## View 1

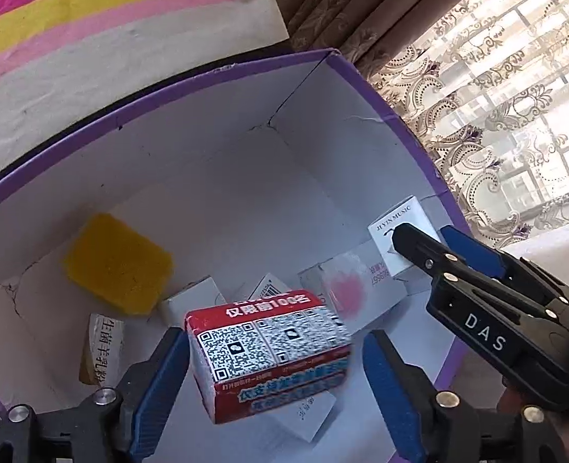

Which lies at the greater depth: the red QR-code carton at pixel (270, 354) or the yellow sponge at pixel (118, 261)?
The yellow sponge
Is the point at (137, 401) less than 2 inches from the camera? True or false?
False
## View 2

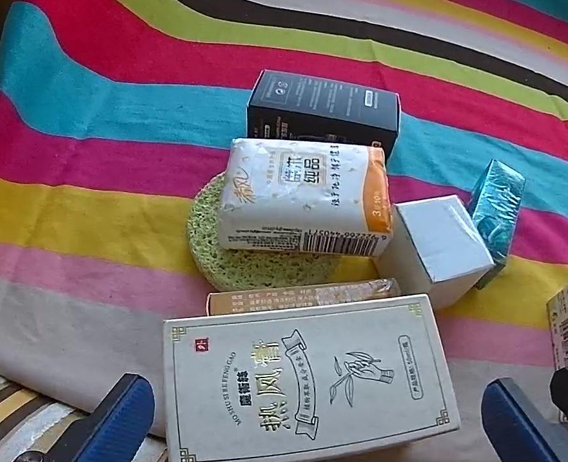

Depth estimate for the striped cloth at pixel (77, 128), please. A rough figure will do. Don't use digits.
Ten inches
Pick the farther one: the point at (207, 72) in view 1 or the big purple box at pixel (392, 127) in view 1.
The big purple box at pixel (392, 127) in view 1
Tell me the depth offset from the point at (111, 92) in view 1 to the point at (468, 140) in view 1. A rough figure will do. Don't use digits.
Twenty-six inches
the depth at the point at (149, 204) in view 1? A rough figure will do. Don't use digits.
Nine inches
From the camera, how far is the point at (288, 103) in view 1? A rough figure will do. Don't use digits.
Eleven inches
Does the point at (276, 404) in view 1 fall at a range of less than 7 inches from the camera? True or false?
True
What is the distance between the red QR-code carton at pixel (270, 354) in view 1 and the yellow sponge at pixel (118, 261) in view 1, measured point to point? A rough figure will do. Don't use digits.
Five inches
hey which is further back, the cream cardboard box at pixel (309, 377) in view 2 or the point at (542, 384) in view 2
The point at (542, 384) in view 2
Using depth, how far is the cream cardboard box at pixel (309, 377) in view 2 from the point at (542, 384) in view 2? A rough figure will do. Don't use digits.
Six inches
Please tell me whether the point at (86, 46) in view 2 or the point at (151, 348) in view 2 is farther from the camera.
The point at (86, 46) in view 2
